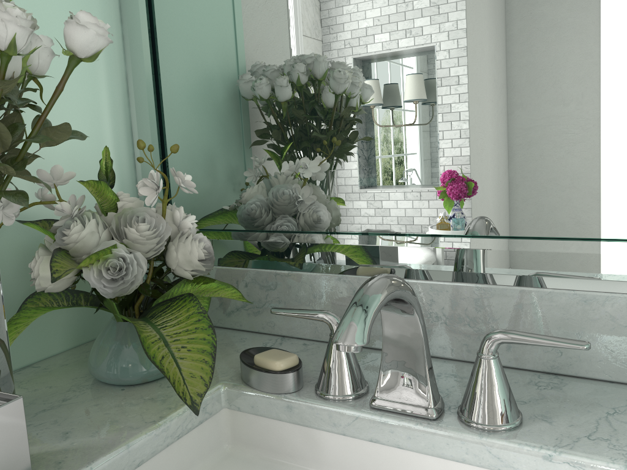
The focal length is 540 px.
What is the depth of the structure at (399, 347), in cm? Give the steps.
Opposite edges: (382, 274), (416, 416)
True span ≈ 18.5 cm
Apparent span = √((416 − 382)² + (416 − 274)²) = 146 px
Distance = focal length × true span ÷ apparent span = 540 × 18.5 ÷ 146 = 68.4 cm
